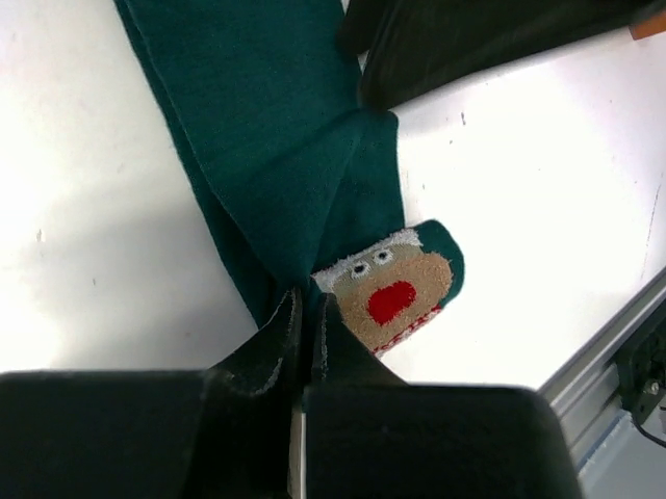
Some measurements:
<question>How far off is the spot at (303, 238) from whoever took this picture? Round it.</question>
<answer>~15 centimetres.</answer>
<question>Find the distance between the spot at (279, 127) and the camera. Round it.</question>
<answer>~15 centimetres.</answer>
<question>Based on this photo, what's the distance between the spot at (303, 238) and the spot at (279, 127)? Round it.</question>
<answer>~4 centimetres.</answer>
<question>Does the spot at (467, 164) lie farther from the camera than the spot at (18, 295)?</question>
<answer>Yes.</answer>
